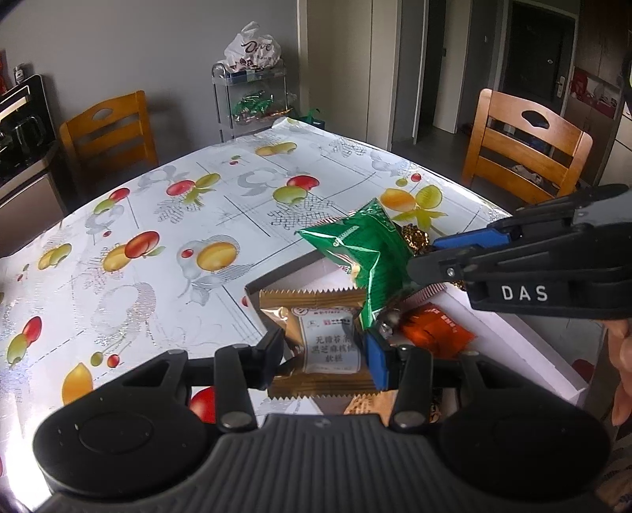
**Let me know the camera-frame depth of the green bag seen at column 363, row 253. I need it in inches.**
9.9 inches

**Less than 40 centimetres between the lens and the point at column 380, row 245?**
yes

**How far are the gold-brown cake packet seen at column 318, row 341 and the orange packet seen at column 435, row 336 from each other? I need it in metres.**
0.148 metres

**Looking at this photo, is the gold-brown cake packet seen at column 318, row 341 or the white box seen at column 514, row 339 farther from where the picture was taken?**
the white box

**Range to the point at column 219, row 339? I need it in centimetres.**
27.1 centimetres

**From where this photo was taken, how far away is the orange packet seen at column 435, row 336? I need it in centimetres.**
23.6 centimetres

